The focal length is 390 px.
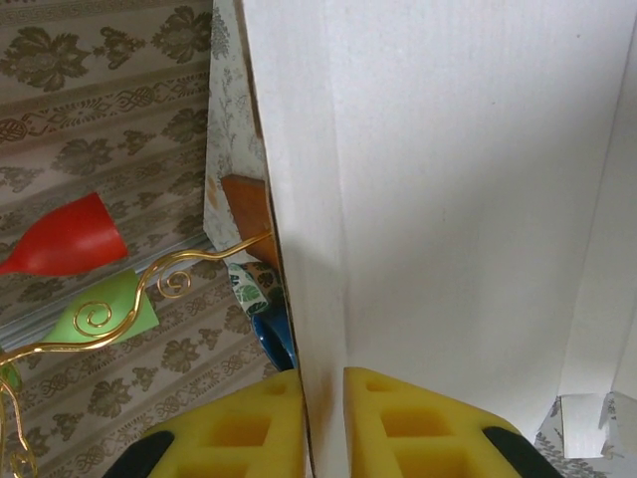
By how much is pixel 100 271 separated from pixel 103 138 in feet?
1.079

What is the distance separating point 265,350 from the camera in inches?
18.97

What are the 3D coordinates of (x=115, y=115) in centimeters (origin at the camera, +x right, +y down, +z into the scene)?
(-24.0, -14.4, 45.0)

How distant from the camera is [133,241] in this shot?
0.701 m

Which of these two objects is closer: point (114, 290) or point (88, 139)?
point (114, 290)

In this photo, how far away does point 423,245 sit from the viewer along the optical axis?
0.094 metres

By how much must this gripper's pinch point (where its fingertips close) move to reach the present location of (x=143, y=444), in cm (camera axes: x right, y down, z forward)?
(-2.9, -0.3, -3.2)

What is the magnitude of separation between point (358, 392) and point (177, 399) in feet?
2.448

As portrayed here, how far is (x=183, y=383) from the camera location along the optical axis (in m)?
0.730

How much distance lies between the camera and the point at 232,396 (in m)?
0.076

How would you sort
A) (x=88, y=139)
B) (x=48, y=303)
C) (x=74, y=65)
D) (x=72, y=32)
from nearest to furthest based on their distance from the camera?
(x=72, y=32)
(x=74, y=65)
(x=88, y=139)
(x=48, y=303)

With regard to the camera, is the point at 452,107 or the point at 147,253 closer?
the point at 452,107

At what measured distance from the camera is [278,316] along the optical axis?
1.411 ft

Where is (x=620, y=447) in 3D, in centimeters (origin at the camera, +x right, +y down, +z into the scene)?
(18.8, 13.1, 24.2)

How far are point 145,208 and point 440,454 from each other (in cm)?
66.8

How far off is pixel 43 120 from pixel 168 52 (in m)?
0.149

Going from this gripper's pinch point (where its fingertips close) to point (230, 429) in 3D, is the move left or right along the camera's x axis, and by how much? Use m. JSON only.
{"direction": "left", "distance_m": 0.018}

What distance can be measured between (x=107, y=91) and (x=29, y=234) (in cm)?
17.7

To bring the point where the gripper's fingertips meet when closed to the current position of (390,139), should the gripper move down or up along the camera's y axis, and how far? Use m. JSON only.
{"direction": "up", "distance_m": 0.056}

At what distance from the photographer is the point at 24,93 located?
0.366m

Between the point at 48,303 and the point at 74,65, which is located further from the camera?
the point at 48,303

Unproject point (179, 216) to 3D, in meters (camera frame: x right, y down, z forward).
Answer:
(-0.266, -0.041, 0.727)

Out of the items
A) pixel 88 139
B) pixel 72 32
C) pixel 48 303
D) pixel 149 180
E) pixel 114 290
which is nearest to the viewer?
pixel 72 32

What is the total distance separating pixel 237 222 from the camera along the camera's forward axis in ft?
1.836

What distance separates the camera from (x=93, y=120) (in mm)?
437

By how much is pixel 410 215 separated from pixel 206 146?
56.6 cm

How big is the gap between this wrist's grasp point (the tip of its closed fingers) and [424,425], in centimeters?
2.8
